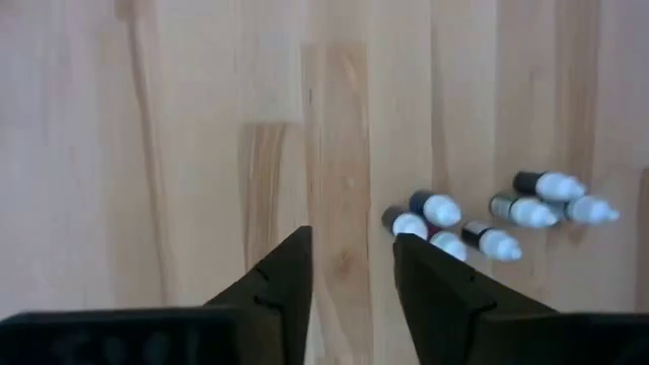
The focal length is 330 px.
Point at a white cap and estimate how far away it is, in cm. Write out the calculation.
Position in the image: (442, 213)
Edges: (428, 198), (454, 223)
Size in the image = √((454 − 428)² + (223 − 198)²) = 36 px
True size ≈ 2.1 cm
Distance = focal length × true size / size in the image = 330 × 2.1 / 36 = 19.2 cm
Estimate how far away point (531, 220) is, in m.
0.20
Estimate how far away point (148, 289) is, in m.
0.21
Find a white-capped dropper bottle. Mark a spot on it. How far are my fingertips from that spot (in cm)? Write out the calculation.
Where the fingertips would meet: pixel (357, 243), depth ≈ 11.0 cm
White-capped dropper bottle: pixel (523, 211), depth ≈ 20.3 cm
Ahead = object depth − fingertip depth = 20.3 − 11.0 = 9.3 cm
Right of the fingertips ≈ 11.2 cm
Down from the fingertips ≈ -0.3 cm
Straight-line distance = √(ahead² + right² + down²) = √(9.3² + 11.2² + (-0.3)²) = 14.6 cm
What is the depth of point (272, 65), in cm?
20.7
